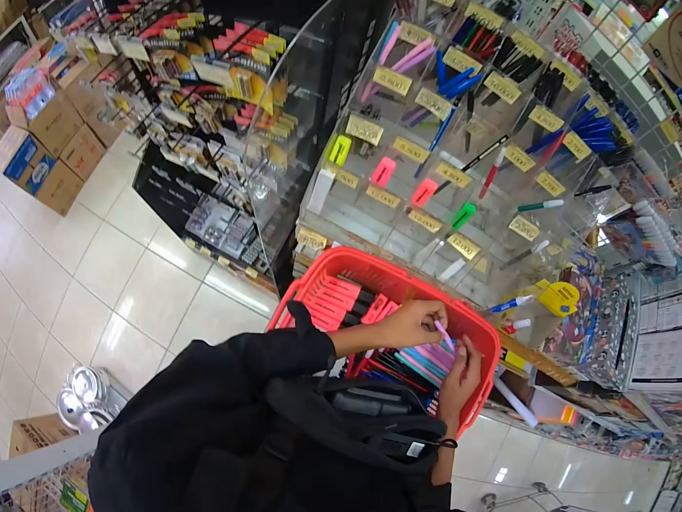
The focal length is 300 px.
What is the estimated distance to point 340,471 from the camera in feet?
0.80

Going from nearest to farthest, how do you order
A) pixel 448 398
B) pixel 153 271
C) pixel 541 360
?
1. pixel 448 398
2. pixel 541 360
3. pixel 153 271

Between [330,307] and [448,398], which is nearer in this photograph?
[448,398]

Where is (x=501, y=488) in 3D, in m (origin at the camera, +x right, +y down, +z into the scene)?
(1.016, 1.374, 1.212)

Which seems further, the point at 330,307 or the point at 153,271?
the point at 153,271

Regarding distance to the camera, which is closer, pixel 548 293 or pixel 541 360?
pixel 548 293

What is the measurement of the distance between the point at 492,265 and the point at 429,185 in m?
0.23

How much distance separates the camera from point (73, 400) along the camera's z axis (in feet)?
2.76

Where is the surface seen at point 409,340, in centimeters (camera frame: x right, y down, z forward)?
(10.4, 12.7, 43.5)

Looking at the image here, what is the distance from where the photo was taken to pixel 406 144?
403 mm

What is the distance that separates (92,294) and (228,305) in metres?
0.79

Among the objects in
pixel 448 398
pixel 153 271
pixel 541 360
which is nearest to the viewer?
pixel 448 398

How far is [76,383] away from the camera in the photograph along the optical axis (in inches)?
33.86

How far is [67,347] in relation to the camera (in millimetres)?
1077

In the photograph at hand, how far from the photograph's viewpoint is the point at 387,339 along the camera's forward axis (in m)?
0.43

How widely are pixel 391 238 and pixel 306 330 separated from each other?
0.23 m

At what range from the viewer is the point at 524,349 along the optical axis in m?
0.53

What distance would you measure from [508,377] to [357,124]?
125.3 cm

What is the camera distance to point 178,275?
4.333 ft

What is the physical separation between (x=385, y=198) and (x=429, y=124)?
145 mm

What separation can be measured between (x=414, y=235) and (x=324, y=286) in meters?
0.20

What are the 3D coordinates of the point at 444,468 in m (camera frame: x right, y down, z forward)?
(0.181, 0.346, 0.387)

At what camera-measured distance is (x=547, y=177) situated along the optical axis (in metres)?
0.37
